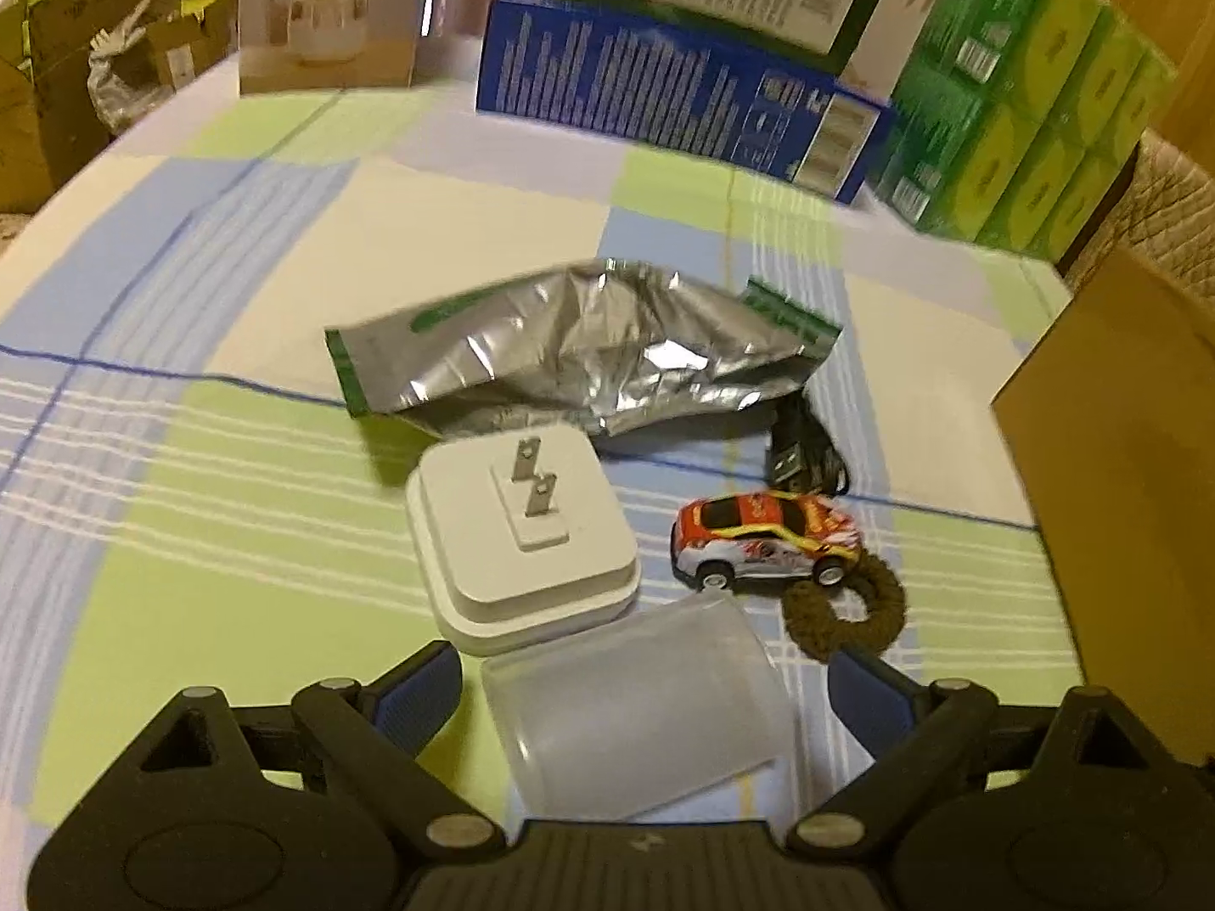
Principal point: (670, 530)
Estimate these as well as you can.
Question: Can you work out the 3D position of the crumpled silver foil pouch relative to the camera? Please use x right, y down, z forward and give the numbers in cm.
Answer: [-2.3, -5.1, 21.5]

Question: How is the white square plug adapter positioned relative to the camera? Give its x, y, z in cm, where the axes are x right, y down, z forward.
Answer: [-3.3, 1.2, 17.1]

